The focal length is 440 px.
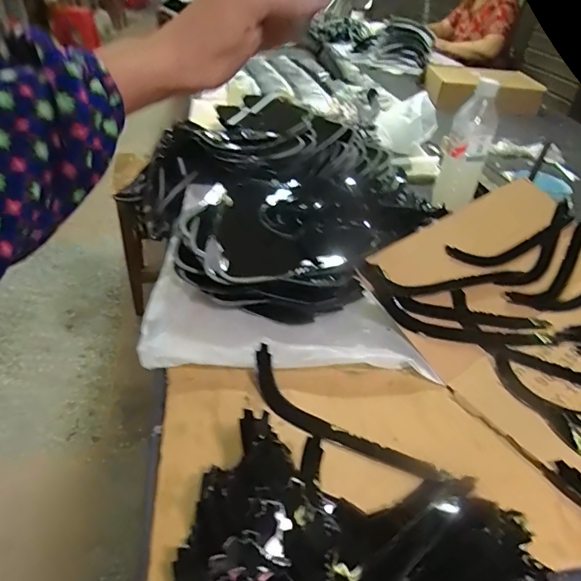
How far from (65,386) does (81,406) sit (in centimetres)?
10.4

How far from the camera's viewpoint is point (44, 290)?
74.00 inches

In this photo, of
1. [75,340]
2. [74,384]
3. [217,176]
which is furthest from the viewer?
[75,340]

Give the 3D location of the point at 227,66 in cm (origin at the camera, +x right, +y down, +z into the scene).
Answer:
(-4.6, -16.4, 32.1)

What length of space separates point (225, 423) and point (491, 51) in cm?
268.5

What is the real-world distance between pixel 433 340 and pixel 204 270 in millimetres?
276

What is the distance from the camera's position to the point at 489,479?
39.1cm

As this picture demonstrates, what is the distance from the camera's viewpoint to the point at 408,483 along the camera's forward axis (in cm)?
38.8

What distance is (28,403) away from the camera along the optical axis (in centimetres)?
138.0

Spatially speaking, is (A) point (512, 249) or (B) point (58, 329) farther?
(B) point (58, 329)

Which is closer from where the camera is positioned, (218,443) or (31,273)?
(218,443)

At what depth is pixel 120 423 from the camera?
134.0 centimetres

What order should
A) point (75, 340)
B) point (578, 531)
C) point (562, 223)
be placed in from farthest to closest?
point (75, 340), point (562, 223), point (578, 531)

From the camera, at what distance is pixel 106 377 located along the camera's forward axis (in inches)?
57.45

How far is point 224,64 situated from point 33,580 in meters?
1.187

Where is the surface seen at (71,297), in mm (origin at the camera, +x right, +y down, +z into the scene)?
(-888, 30, 1781)

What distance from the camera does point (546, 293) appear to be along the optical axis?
0.553 metres

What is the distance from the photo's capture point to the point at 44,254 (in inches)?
80.87

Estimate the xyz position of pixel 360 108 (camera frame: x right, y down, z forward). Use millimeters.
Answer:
(177, -457, 1102)

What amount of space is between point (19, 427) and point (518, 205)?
1.428 m

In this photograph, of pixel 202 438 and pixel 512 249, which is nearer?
pixel 202 438

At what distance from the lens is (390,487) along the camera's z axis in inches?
14.92

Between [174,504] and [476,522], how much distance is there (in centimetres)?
24.2
